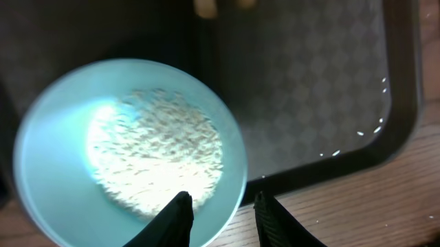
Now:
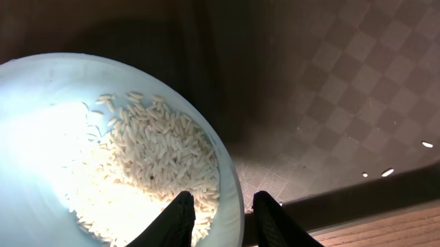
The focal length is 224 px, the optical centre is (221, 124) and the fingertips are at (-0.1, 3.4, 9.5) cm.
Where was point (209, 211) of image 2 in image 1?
[214, 177]
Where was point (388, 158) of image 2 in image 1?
[336, 142]
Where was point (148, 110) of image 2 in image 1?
[170, 103]
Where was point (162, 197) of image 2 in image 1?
[182, 166]
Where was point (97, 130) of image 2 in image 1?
[127, 118]
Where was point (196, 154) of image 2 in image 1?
[205, 136]
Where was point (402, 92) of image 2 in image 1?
[344, 97]
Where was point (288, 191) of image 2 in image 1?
[269, 167]
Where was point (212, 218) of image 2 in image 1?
[217, 183]
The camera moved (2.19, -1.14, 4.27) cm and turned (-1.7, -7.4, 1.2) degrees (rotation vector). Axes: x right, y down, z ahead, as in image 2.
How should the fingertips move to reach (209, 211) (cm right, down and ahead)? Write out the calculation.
In image 1: (214, 177)
Lens distortion: small
With the camera's turn undone = (214, 177) rotated by (1.7, 7.4, -1.2) degrees = (244, 170)
Shift in y = 170 - 211 = -41 px
Pixels from centre = 170 - 124 = 46 px
Depth = (focal length * move down - pixels from centre * move ahead) / shift = (224 * (-1.14) - 46 * 4.27) / (-41) = (-255.36 - 196.42) / (-41) = -451.78 / (-41) = 11.0 cm
Right of the camera = (x - centre x) * depth / focal length = (209 - 221) * 11.0 / 224 = -0.6 cm
Down from the camera = (y - centre y) * depth / focal length = (211 - 124) * 11.0 / 224 = 4.3 cm
From the fingertips = (right, down, depth) - fingertips = (-0.6, 4.3, 11.0) - (-0.1, 3.4, 9.5) = (-0.5, 0.9, 1.5) cm
Between the fingers? maybe
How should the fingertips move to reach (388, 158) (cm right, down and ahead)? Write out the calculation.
In image 1: (336, 142)
Lens distortion: small
With the camera's turn undone = (336, 142) rotated by (1.7, 7.4, -1.2) degrees = (375, 134)
Shift in y = 134 - 158 = -24 px
Pixels from centre = 134 - 124 = 10 px
Depth = (focal length * move down - pixels from centre * move ahead) / shift = (224 * (-1.14) - 10 * 4.27) / (-24) = (-255.36 - 42.7) / (-24) = -298.06 / (-24) = 12.4 cm
Right of the camera ~ 9.4 cm
Down from the camera ~ 1.9 cm
From the fingertips = (right, down, depth) - fingertips = (9.4, 1.9, 12.4) - (-0.1, 3.4, 9.5) = (9.5, -1.5, 2.9) cm
Between the fingers? no
